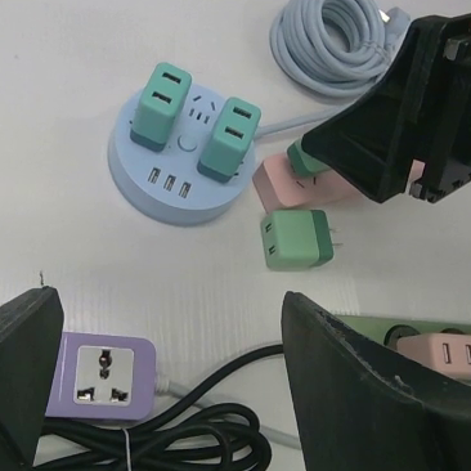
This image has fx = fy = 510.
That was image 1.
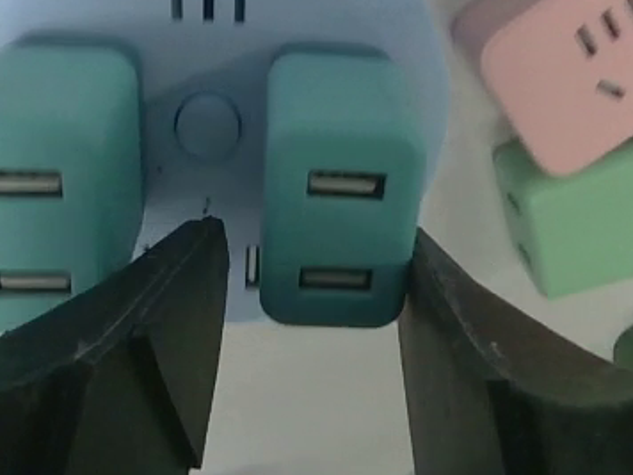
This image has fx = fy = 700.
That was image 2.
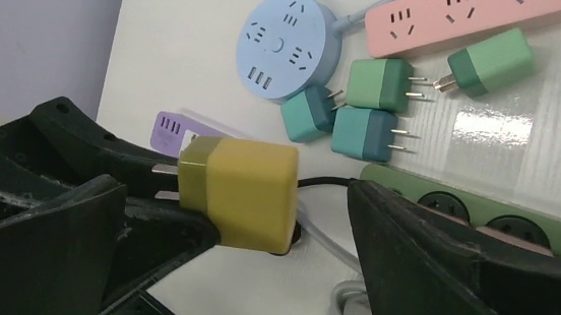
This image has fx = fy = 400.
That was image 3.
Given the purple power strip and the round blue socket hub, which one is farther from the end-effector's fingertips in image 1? the round blue socket hub
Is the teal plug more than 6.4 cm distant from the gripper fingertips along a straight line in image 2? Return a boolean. false
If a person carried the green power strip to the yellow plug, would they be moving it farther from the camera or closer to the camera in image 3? closer
